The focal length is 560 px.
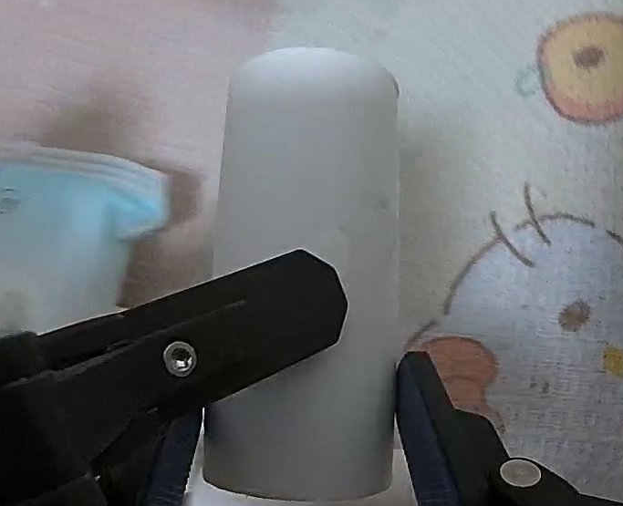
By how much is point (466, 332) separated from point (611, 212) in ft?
0.225

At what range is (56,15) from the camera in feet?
0.798

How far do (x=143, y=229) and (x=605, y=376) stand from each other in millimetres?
180

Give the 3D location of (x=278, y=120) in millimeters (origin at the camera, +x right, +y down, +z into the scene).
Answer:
(-7, -28, 118)

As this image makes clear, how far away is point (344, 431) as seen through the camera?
0.105 m

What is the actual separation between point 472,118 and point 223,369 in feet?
0.599

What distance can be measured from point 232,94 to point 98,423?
8.8 centimetres

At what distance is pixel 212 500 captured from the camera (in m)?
0.177

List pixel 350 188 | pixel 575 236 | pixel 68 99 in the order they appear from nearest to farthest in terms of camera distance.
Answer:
pixel 350 188 < pixel 575 236 < pixel 68 99

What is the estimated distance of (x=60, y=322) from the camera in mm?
196

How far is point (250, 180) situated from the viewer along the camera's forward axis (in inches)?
4.69

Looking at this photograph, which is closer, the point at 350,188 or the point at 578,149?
the point at 350,188

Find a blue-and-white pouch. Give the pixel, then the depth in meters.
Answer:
[55,232], 0.206 meters

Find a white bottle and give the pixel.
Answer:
(310, 242)

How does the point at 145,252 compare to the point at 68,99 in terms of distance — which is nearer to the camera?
the point at 145,252

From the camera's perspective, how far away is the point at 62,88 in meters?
0.252

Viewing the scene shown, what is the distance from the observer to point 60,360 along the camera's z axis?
6.3 centimetres

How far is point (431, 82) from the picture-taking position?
24.5 centimetres

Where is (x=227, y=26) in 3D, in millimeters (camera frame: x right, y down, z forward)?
(-44, -118, 274)
